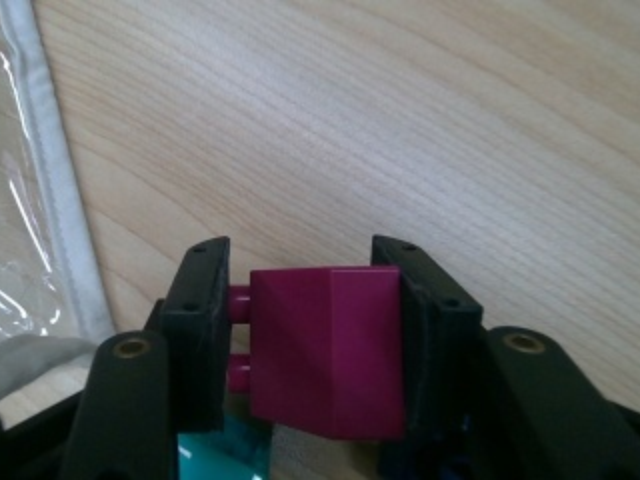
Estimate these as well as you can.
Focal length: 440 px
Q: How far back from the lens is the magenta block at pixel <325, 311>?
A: 8.1cm.
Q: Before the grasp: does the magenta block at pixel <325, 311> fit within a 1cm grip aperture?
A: No.
